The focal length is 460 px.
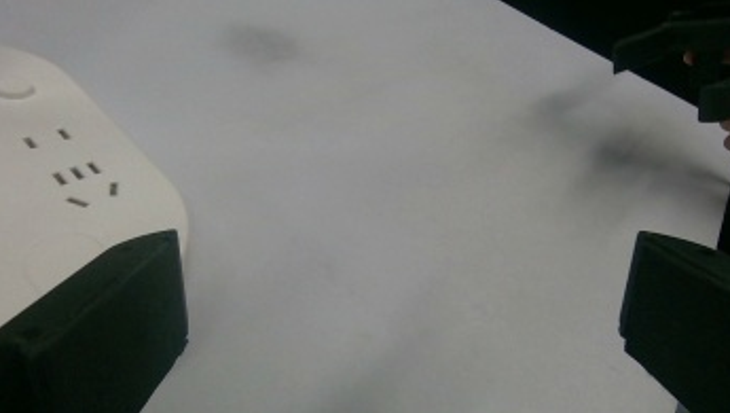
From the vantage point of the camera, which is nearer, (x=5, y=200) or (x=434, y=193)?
(x=5, y=200)

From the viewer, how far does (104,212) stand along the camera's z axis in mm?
170

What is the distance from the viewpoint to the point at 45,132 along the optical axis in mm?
188

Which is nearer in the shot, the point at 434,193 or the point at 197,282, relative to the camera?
the point at 197,282

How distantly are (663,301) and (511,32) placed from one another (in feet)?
1.658

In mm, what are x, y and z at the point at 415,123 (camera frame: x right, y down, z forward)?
(37, -60, 336)

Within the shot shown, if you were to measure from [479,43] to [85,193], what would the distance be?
0.408 m

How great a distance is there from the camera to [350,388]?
0.184m

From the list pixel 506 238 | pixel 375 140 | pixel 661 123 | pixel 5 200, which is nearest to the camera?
pixel 5 200

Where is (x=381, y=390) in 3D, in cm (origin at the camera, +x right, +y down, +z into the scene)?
(0.7, 7.6, 18.7)

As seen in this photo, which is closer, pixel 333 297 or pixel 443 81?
pixel 333 297

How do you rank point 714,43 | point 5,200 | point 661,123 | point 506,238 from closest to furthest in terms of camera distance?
1. point 5,200
2. point 506,238
3. point 714,43
4. point 661,123

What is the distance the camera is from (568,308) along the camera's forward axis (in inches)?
9.86

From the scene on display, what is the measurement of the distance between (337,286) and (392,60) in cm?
24.3

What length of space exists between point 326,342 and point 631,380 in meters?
0.156

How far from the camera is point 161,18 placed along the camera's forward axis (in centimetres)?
33.5

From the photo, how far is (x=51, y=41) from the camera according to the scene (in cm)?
28.1

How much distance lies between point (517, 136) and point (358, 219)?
0.180 metres

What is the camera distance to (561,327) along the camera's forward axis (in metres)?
0.239

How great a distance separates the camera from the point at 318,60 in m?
0.360

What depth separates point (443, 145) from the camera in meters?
0.328

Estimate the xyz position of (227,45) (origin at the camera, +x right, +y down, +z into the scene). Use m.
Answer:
(-0.100, -0.117, 0.336)

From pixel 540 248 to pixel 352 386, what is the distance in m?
0.154
